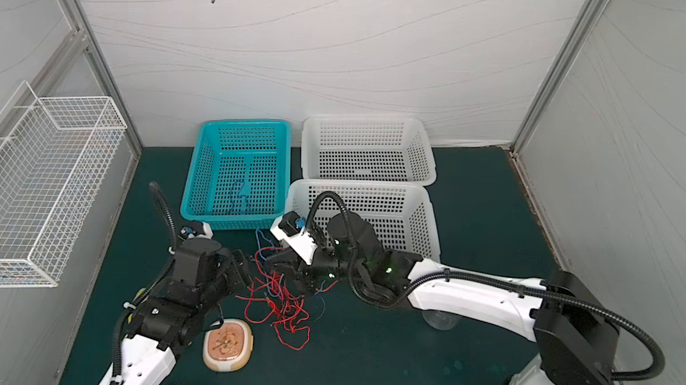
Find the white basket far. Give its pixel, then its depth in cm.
(391, 149), 123.3 cm
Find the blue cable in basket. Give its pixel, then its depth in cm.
(252, 190), 113.4 cm
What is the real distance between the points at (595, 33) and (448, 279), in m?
0.794
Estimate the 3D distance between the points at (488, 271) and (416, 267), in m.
0.100
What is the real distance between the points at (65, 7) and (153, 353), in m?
0.818
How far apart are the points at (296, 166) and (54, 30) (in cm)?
62.6
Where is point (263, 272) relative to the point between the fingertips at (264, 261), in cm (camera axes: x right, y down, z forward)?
-1.1, 3.7, 7.0
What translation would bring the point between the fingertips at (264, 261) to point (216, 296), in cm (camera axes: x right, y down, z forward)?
-6.5, 3.8, -10.3
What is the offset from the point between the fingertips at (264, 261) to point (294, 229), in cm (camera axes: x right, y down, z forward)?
6.0, -7.1, -9.8
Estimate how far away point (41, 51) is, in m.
0.831
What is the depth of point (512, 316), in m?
0.482
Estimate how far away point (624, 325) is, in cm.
41.8
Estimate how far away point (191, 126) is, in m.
1.189
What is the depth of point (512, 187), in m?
1.169
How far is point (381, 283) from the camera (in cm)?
61.0
